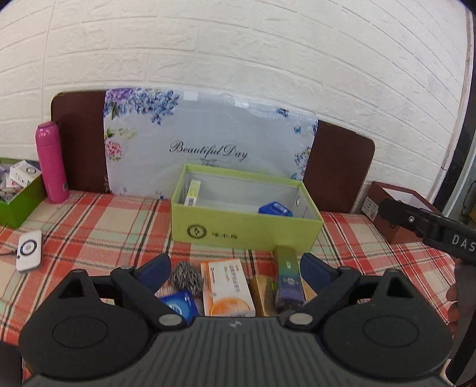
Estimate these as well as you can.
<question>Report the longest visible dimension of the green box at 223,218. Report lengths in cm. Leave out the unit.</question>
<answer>27.4</answer>
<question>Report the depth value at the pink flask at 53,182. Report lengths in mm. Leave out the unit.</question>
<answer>390</answer>
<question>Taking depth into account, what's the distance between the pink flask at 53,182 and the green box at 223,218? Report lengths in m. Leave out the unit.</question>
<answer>0.414</answer>
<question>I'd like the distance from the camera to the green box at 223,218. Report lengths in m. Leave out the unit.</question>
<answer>0.371</answer>
